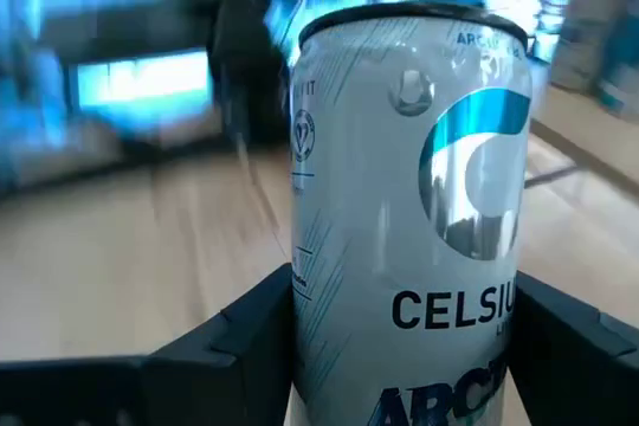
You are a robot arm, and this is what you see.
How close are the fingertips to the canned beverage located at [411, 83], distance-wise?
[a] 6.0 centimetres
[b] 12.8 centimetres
[a]
